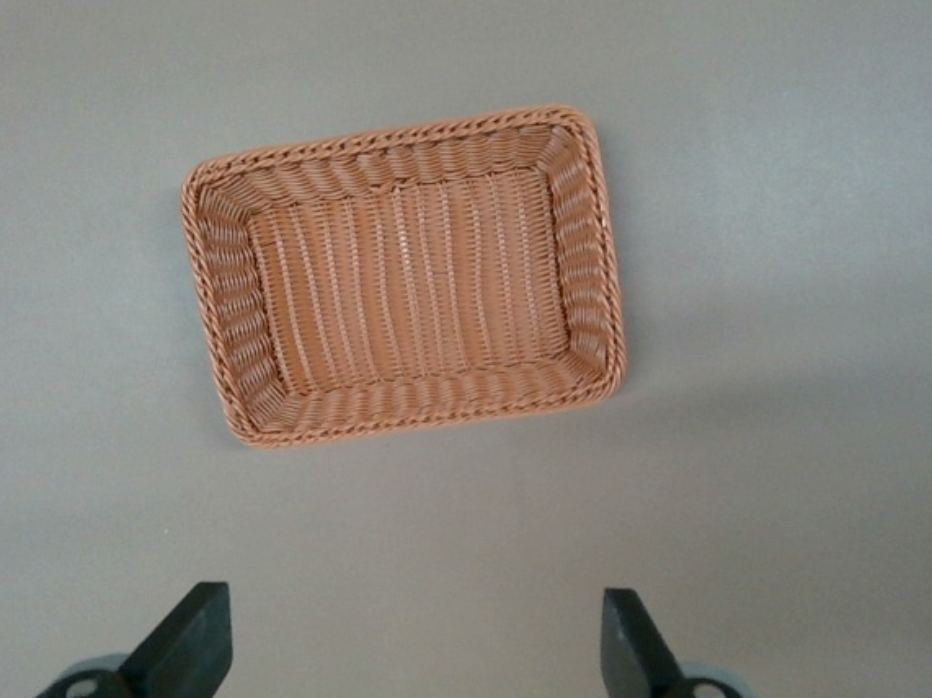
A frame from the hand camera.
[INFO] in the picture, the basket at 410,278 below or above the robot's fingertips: Above
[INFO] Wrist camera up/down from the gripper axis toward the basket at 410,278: Up
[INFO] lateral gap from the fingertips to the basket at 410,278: 3.3 cm left
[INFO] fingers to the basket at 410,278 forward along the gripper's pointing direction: 42.5 cm
